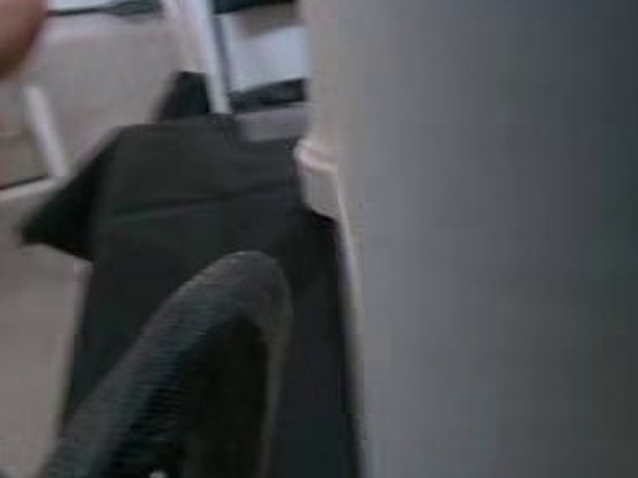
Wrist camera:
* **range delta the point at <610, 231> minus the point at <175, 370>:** -2.8 cm
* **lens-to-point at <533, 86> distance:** 4.4 cm
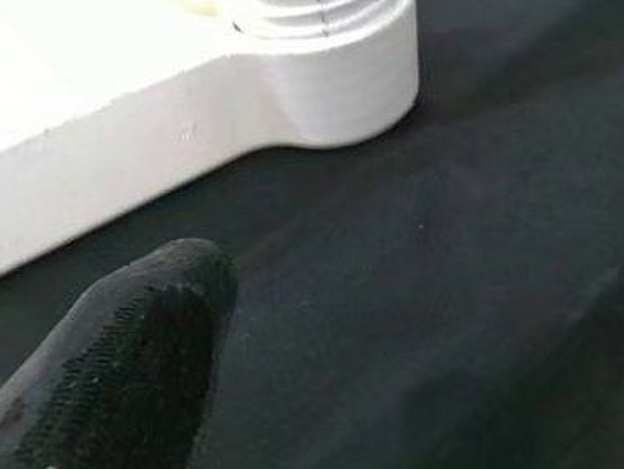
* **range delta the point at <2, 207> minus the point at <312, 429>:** 4.3 cm
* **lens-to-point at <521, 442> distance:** 17.7 cm
